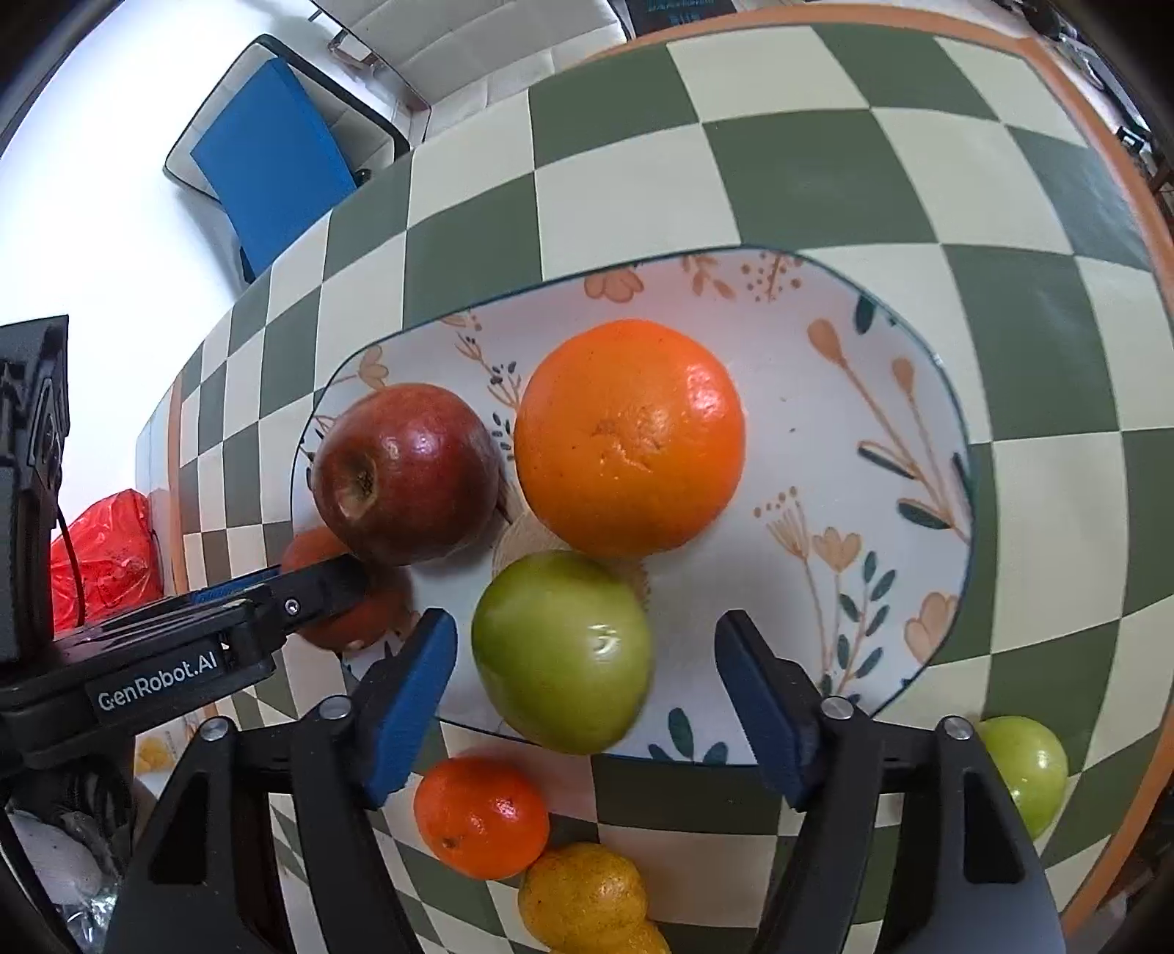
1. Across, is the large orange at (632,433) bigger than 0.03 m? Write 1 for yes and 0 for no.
1
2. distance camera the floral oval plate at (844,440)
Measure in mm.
The floral oval plate at (844,440) lies at roughly 120 mm from the camera.
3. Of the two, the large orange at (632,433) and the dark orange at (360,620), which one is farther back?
Comparing how far the large orange at (632,433) and the dark orange at (360,620) are from the camera, the farther is the dark orange.
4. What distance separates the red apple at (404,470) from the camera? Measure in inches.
The depth of the red apple at (404,470) is 4.8 in.
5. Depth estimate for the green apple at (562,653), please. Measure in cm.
Relative to the camera, the green apple at (562,653) sits at a depth of 10.6 cm.
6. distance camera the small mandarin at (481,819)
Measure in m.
The estimated depth of the small mandarin at (481,819) from the camera is 0.142 m.
